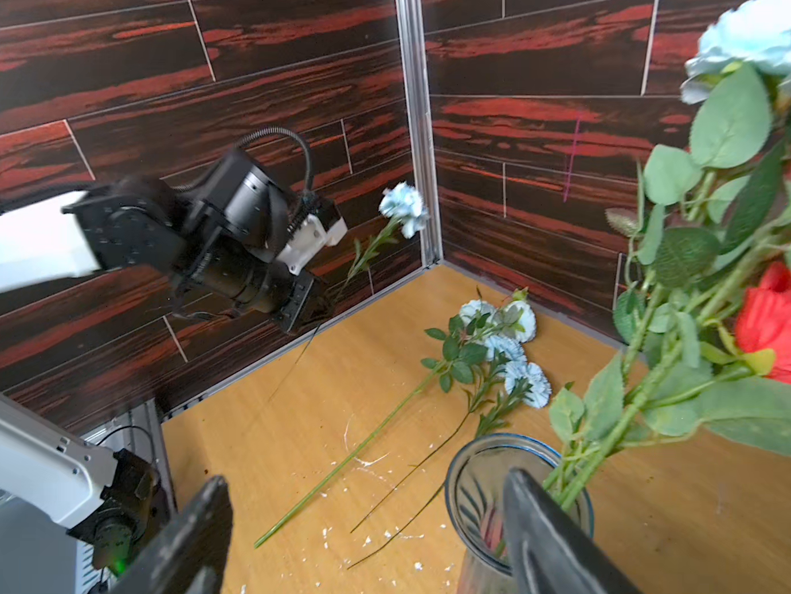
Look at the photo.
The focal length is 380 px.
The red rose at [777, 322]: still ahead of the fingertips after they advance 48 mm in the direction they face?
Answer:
Yes.
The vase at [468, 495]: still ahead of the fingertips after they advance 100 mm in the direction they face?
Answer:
Yes.
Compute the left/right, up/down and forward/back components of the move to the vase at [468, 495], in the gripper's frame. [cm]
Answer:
Using the gripper's own axes, the move from the fingertips to the vase at [468, 495] is 8.8 cm right, 20.4 cm down and 14.5 cm forward.
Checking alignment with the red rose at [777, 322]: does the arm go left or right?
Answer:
Horizontally, the red rose at [777, 322] is offset from the gripper to the right.
